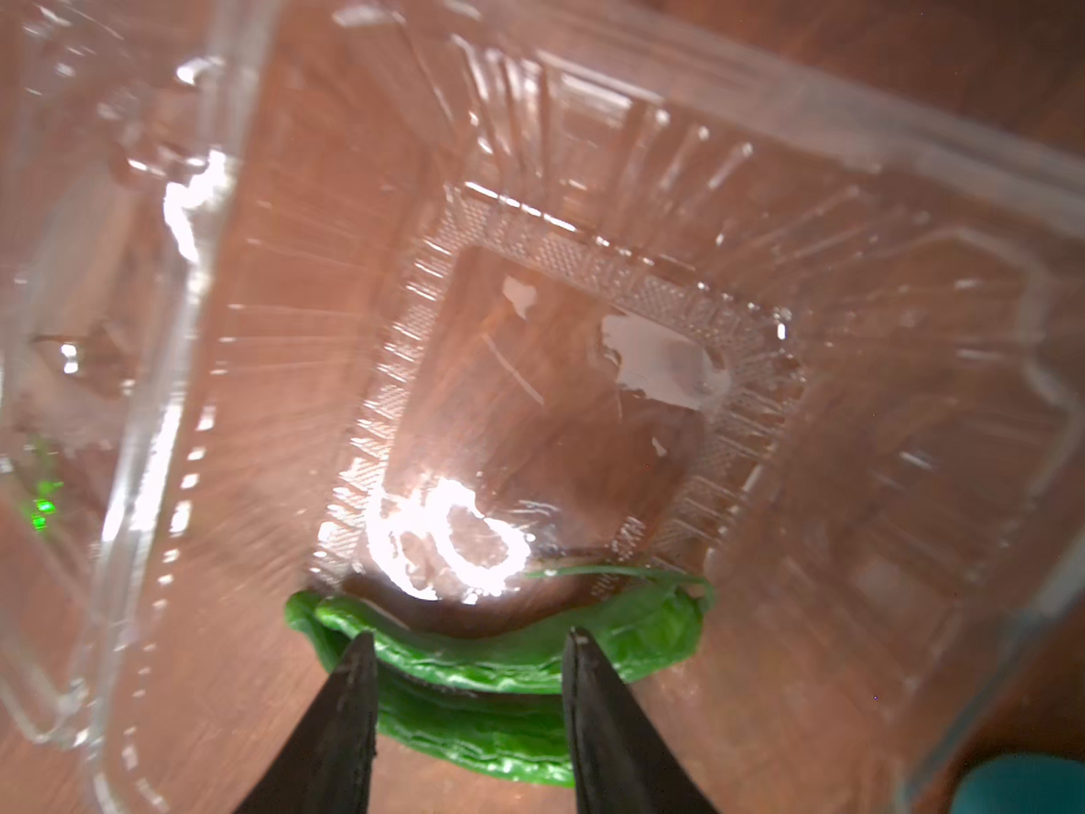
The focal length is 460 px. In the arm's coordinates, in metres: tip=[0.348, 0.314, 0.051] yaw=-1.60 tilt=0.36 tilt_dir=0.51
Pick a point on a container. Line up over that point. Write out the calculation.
Container: pixel (400, 303)
Going straight down, the gripper lands at: (509, 576)
Error right in the image ≈ -0.030 m
Error up in the image ≈ 0.070 m
Image right, in the arm's axes = (cos(yaw), sin(yaw)) = (cos(-1.60), sin(-1.60)) = (-0.029, -1.000)
Image up, in the arm's axes = (-sin(yaw), cos(yaw)) = (1.000, -0.029)
Move = error right × image right + error up × image up = -0.030 × (-0.029, -1.000) + 0.070 × (1.000, -0.029) = (0.071, 0.028) m
Target = tip + move = (0.348, 0.314) + (0.071, 0.028) = (0.419, 0.342) m
Distance to move = √(0.071² + 0.028²) = 0.076 m
Already lined up (within 0.02 m)? 0.076 ≥ 0.02, so no
